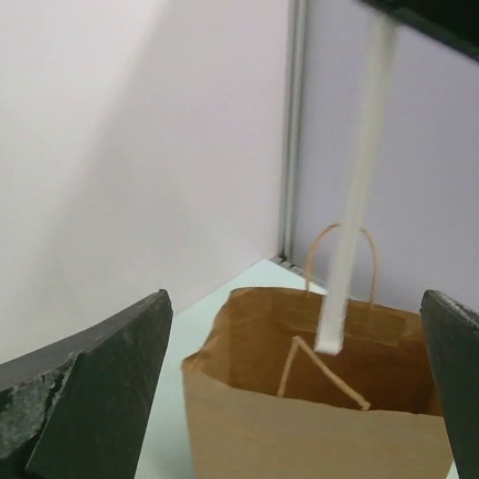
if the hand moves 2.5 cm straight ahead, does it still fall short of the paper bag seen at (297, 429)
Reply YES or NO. YES
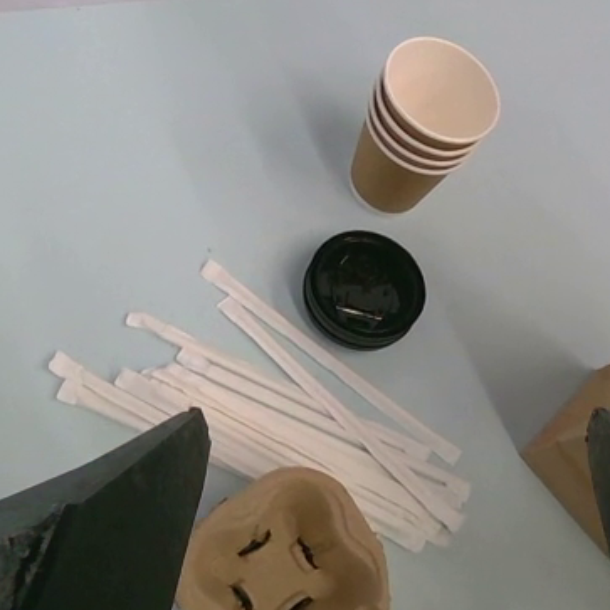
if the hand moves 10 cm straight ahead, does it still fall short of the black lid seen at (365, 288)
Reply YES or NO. YES
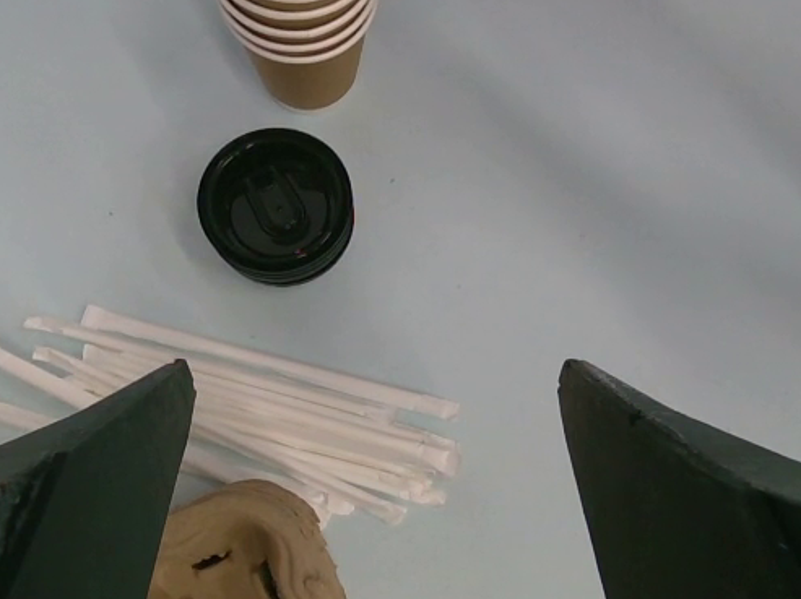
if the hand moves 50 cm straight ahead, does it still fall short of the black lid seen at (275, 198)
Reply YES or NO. NO
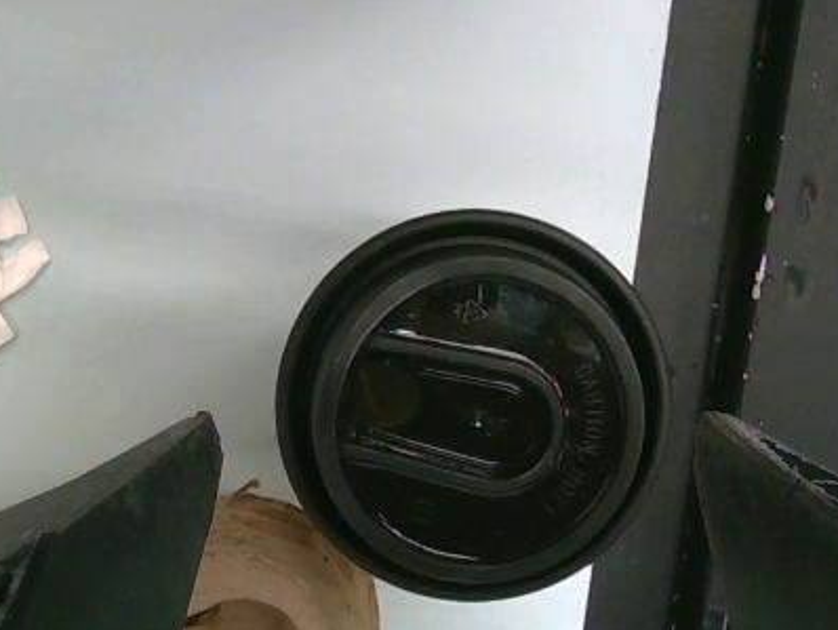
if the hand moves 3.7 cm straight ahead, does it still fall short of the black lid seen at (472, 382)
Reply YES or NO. NO
